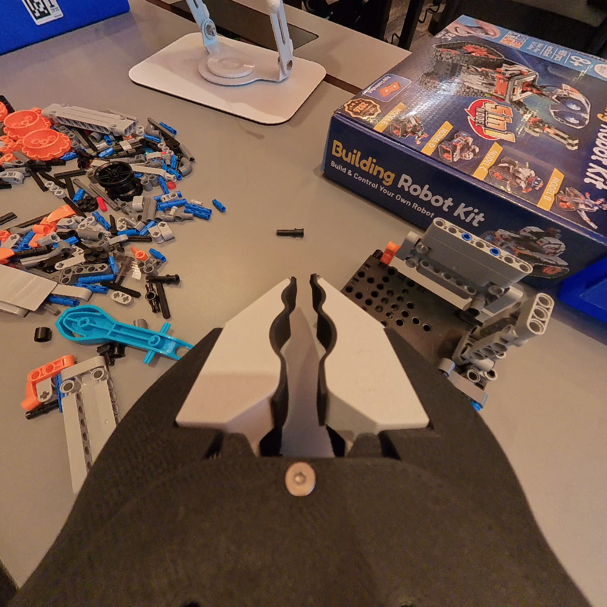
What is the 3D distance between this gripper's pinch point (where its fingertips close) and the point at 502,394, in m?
0.158

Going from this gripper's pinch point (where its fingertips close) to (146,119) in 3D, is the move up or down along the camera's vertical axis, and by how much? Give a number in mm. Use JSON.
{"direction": "up", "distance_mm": 196}

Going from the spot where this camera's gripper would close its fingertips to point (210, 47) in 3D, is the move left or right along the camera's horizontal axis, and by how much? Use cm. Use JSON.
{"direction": "left", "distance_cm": 13.2}

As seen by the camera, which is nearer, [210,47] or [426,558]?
[426,558]

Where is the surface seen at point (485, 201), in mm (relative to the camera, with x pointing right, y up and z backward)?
(135, 75, -188)

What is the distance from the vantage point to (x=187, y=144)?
27.7cm

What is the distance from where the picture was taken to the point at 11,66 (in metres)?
0.323

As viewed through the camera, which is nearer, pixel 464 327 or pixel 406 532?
pixel 406 532

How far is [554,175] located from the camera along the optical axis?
191 millimetres

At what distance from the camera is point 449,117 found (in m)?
0.218

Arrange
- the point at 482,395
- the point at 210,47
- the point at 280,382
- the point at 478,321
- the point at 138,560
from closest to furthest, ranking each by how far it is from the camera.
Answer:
the point at 138,560 → the point at 280,382 → the point at 482,395 → the point at 478,321 → the point at 210,47

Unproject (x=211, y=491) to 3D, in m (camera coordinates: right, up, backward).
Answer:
(-0.017, -0.035, -0.047)

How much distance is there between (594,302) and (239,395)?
0.248m

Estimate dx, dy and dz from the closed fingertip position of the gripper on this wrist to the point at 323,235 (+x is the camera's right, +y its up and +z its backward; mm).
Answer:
(18, 47, -79)

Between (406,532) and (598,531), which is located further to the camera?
(598,531)

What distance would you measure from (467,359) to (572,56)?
0.412 m

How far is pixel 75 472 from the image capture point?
0.136 meters

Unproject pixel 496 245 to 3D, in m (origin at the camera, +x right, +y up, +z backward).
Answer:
(0.156, 0.047, -0.205)

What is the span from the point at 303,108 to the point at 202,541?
0.401 metres

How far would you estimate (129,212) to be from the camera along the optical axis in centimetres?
22.1

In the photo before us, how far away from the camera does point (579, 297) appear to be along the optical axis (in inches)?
7.19

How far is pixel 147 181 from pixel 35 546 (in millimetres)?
260

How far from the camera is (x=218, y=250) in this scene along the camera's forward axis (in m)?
0.217

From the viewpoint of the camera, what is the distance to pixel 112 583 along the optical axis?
3.8 cm

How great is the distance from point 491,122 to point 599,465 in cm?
26.3

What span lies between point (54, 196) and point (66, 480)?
0.236m

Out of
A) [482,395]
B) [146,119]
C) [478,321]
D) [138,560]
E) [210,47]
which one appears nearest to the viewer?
[138,560]
